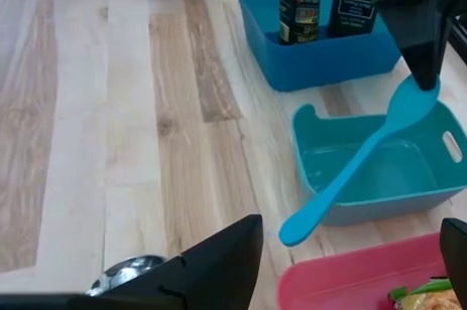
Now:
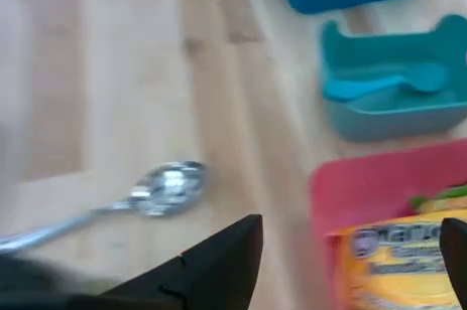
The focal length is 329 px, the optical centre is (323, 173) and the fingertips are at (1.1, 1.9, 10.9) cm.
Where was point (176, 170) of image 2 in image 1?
[135, 266]
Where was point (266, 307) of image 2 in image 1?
out of view
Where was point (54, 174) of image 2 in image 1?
out of view
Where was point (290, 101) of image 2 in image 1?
[266, 183]
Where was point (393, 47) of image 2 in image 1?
[371, 127]
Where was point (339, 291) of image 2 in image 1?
out of view
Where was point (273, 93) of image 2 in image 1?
[248, 175]
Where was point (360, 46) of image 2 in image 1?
[338, 127]
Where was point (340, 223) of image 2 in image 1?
out of view
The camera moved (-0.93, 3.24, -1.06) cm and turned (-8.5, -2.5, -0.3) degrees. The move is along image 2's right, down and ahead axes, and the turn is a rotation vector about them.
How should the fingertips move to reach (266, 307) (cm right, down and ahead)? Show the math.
In image 1: out of view, so can't triangulate
Depth by eye ≈ 23.4 cm
Right of the camera = (x − centre x) × depth ÷ focal length = (266 − 323) × 23.4 ÷ 329 = -4.1 cm
Down from the camera = (y − centre y) × depth ÷ focal length = (307 − 173) × 23.4 ÷ 329 = 9.5 cm
From the fingertips = (right, down, depth) − fingertips = (-4.1, 9.5, 23.4) − (1.1, 1.9, 10.9) = (-5.2, 7.6, 12.5) cm
Is that point where the fingertips would close? no
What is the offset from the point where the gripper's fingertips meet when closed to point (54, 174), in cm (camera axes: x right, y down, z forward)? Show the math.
In image 1: out of view, so can't triangulate
Depth by eye ≈ 25.3 cm
Right of the camera ≈ -20.9 cm
Down from the camera ≈ 0.1 cm
From the fingertips = (right, down, depth) − fingertips = (-20.9, 0.1, 25.3) − (1.1, 1.9, 10.9) = (-22.0, -1.8, 14.4) cm
Is that point where the fingertips would close? no
